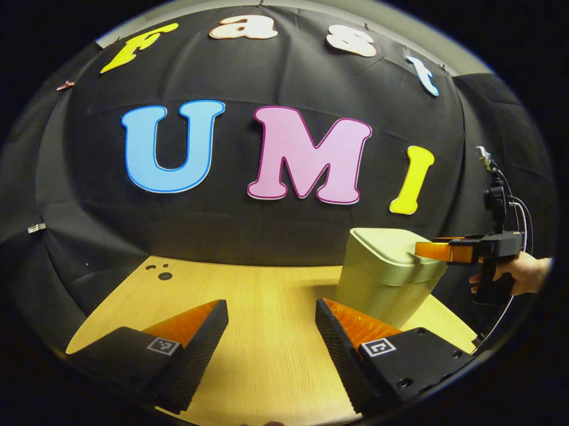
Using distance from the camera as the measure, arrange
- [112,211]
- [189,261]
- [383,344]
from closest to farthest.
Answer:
1. [383,344]
2. [112,211]
3. [189,261]

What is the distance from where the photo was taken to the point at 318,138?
506 mm

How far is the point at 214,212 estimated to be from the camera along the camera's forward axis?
1.773ft

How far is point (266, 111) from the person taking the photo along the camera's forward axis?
1.491 feet

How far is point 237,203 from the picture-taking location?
1.774 feet

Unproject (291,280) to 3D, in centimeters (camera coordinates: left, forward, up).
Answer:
(-2.9, 62.4, -26.6)

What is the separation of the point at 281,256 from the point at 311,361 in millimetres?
404

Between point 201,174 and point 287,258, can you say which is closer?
point 201,174

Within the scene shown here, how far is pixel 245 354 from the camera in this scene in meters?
0.294

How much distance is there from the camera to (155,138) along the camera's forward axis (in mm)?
413

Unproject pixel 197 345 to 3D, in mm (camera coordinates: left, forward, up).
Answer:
(47, 72, -83)

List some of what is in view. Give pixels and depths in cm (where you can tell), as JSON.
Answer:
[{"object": "light wooden bench", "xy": [257, 331], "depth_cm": 37.3}, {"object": "pale green plastic desktop bin", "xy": [384, 284]}]

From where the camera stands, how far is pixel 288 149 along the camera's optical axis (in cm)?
50.4

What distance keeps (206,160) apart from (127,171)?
27.3cm

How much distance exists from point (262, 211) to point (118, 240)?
0.575m

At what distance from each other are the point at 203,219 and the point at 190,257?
0.191m

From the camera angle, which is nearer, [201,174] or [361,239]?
[361,239]

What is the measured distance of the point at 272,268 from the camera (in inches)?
26.83
